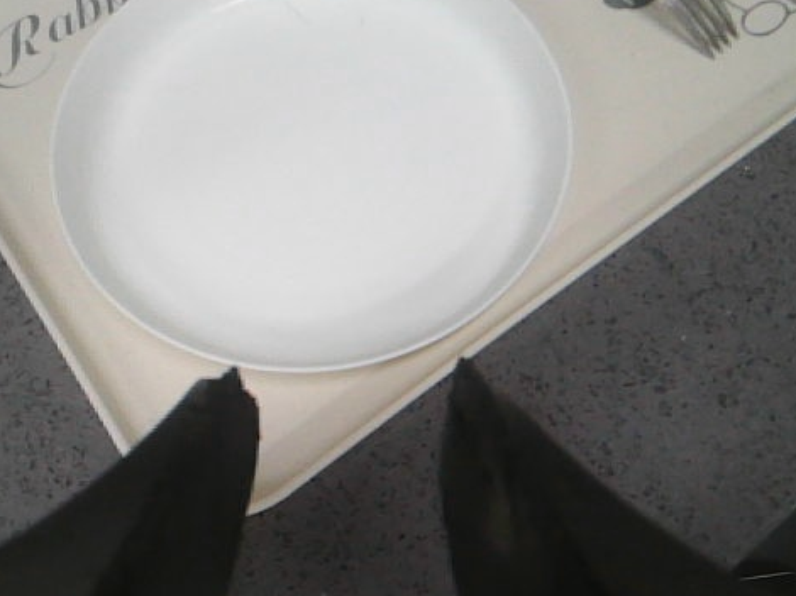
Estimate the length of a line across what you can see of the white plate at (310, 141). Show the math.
True span ≈ 18.4 cm
Edge pixels: (53, 151), (569, 151)
Apparent span = 569 - 53 = 516 px
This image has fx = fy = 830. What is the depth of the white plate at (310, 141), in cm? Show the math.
Distance from the camera = focal length * true span / apparent span = 830 * 18.4 / 516 = 29.6 cm
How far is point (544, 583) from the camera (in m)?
0.083
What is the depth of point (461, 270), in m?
0.288
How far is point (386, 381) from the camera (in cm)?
27.3
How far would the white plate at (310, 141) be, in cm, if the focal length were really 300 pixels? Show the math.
Distance from the camera = focal length * true span / apparent span = 300 * 18.4 / 516 = 10.7 cm
